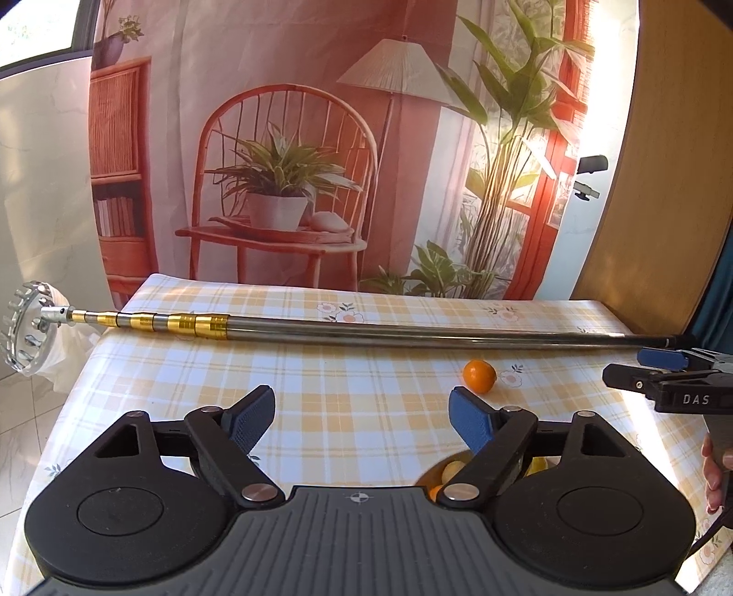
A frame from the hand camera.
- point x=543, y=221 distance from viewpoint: 767 millimetres.
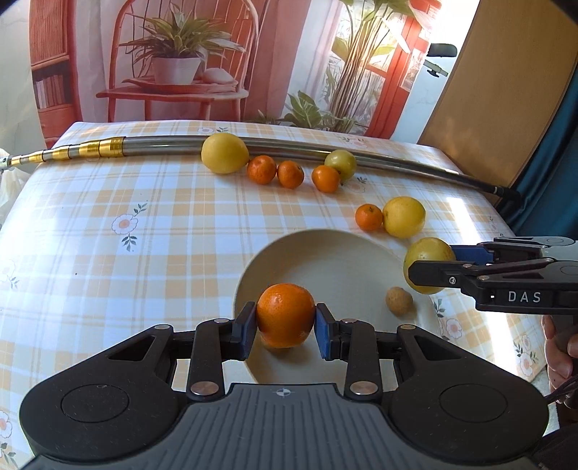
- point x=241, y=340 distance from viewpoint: 102 millimetres.
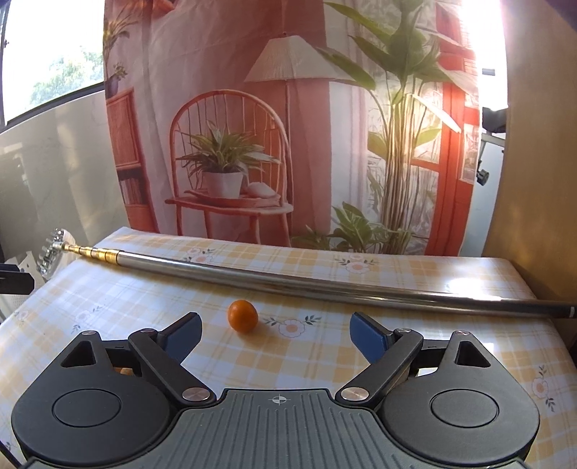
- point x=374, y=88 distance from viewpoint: 523 millimetres.
